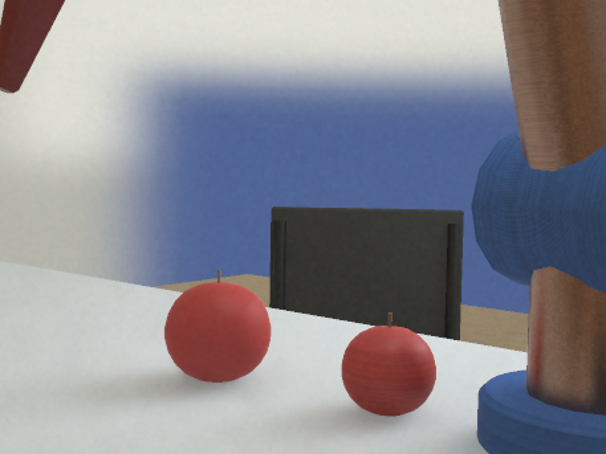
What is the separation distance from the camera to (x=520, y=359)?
73.7 cm

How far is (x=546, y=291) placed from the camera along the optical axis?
0.48 metres

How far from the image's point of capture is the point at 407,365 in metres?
0.54

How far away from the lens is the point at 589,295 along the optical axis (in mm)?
459

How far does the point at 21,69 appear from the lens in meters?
0.30

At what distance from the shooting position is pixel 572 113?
444 millimetres

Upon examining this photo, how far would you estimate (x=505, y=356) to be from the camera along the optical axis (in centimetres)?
74.5

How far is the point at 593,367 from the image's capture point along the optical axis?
0.46 meters

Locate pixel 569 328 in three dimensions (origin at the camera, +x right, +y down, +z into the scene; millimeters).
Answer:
(151, 58, 466)

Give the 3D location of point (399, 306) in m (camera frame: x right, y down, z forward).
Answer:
(0.212, 0.175, 1.803)

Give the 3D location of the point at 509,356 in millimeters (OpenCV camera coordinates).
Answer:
(187, 118, 746)

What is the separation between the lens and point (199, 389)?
61.8 centimetres
